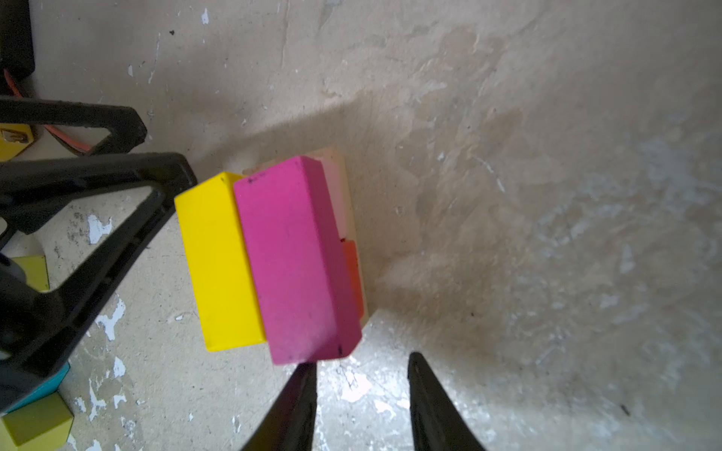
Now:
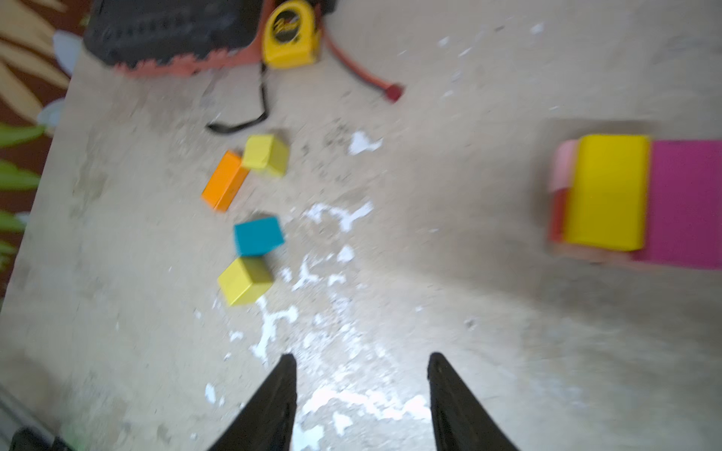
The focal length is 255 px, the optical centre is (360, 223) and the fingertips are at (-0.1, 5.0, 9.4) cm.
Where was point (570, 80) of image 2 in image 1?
[250, 78]
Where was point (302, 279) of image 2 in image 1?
[94, 406]
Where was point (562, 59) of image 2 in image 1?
[236, 51]
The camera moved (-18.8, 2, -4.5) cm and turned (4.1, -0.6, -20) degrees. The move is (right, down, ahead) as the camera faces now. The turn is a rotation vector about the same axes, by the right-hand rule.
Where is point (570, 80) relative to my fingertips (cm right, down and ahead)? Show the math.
In image 1: (250, 78)
Lens distortion: small
Without the rotation = (250, 78) rotated by (-4.1, 0.6, 20) degrees = (308, 75)
Shift in x = 308 - 570 = -262 px
Pixels from centre = 308 - 360 = -52 px
Depth = (focal length * move right - pixels from centre * move ahead) / shift = (255 * (-18.8) - (-52) * (-4.5)) / (-262) = (-4794 - 234) / (-262) = -5028 / (-262) = 19.2 cm
Right of the camera ≈ 15.9 cm
Down from the camera ≈ -10.2 cm
Offset = (right, down, depth) - fingertips = (15.9, -10.2, 19.2) - (-0.1, 5.0, 9.4) = (16.0, -15.2, 9.8) cm
Would the fingertips close on that exact spot? no
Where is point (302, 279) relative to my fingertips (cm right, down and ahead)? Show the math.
In image 1: (94, 406)
Lens distortion: small
Without the rotation = (94, 406) rotated by (-4.1, 0.6, 20) degrees = (38, 325)
Shift in x = 38 - 302 = -264 px
Pixels from centre = 38 - 360 = -322 px
Depth = (focal length * move right - pixels from centre * move ahead) / shift = (255 * (-18.8) - (-322) * (-4.5)) / (-264) = (-4794 - 1449) / (-264) = -6243 / (-264) = 23.6 cm
Right of the camera ≈ -5.3 cm
Down from the camera ≈ 4.8 cm
Offset = (right, down, depth) - fingertips = (-5.3, 4.8, 23.6) - (-0.1, 5.0, 9.4) = (-5.2, -0.2, 14.2) cm
Would the fingertips close on that exact spot? no
